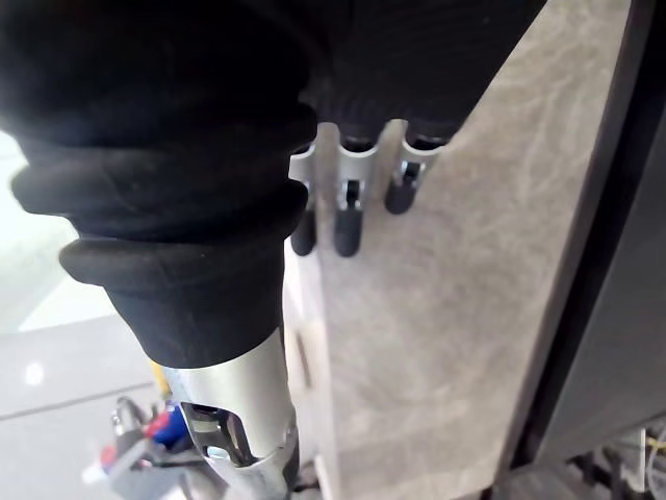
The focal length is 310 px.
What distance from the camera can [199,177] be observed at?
1.83 inches

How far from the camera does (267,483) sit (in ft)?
0.273

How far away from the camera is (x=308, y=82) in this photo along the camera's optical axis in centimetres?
5.6

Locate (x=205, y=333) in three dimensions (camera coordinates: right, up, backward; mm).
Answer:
(-23, -14, -61)

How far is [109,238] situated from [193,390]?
35mm

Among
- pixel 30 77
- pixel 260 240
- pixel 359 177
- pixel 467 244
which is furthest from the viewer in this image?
pixel 467 244

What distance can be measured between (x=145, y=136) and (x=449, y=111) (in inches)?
2.83

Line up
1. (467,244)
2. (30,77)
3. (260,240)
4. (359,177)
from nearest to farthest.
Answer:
1. (30,77)
2. (260,240)
3. (359,177)
4. (467,244)

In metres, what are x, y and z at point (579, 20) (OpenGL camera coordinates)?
(0.110, 0.106, -0.132)

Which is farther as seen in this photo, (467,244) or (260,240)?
(467,244)

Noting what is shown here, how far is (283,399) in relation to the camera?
0.079m

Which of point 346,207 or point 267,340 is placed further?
point 346,207

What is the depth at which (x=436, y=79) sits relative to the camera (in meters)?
0.068

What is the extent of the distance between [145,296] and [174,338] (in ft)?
0.035

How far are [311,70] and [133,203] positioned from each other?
36mm

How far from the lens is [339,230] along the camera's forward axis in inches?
5.08

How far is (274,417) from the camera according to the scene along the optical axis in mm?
77

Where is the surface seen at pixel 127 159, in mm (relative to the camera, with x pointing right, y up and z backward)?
(-27, 14, -42)

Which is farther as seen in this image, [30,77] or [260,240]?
[260,240]

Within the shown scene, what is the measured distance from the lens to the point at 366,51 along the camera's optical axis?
5.7cm

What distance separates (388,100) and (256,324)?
60 millimetres

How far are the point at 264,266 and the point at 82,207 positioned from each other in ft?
0.098

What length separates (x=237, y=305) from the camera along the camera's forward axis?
61 mm
